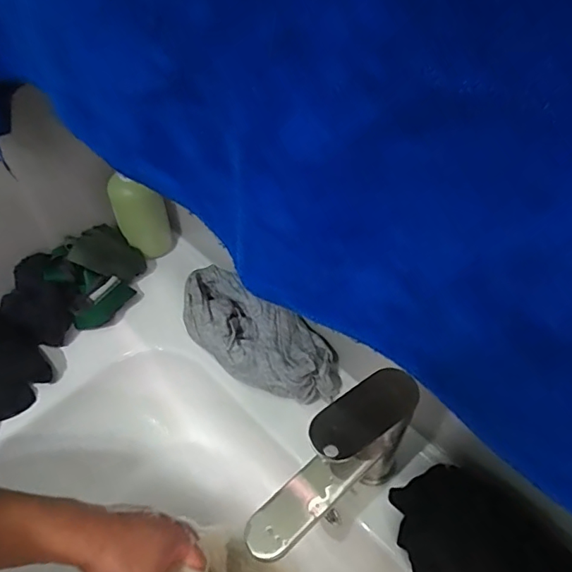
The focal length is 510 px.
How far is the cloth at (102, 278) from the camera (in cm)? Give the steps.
Edge pixels: (69, 307), (147, 261)
Actual size ~ 12.5 cm
Apparent size = sqrt((147 - 69)**2 + (307 - 261)**2) = 91 px
Depth = focal length * actual size / apparent size = 510 * 12.5 / 91 = 70.1 cm
